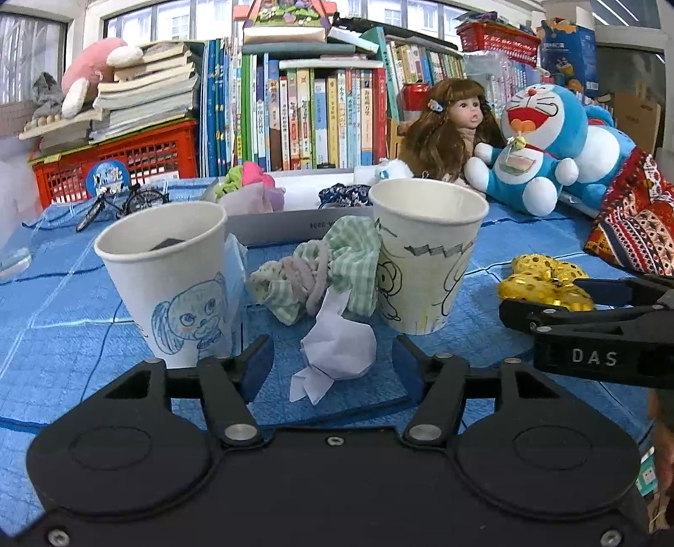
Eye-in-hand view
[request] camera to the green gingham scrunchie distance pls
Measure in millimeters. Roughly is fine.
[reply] 187 mm
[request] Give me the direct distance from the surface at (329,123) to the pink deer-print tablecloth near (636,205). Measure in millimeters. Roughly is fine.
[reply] not in frame
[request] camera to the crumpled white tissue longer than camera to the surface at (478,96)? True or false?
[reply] false
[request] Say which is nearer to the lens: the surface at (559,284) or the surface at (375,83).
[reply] the surface at (559,284)
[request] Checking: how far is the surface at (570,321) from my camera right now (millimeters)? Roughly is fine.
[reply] 125 mm
